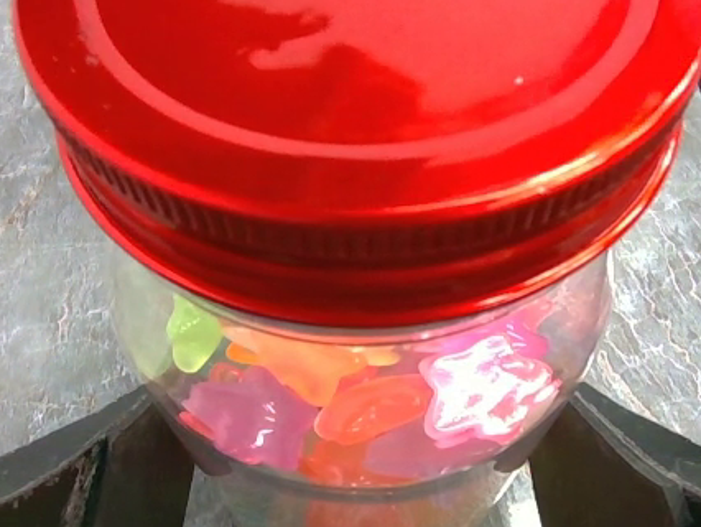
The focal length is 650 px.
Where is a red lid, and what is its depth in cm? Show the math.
Pixel: (374, 109)
Opposite edges: (48, 111), (682, 111)
Span in pixels = 682 - 48 = 634 px
True span ≈ 4.8 cm
Distance = focal length * true span / span in pixels = 650 * 4.8 / 634 = 4.9 cm
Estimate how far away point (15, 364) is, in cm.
18.2
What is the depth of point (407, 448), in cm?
7.6
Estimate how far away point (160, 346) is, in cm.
7.9
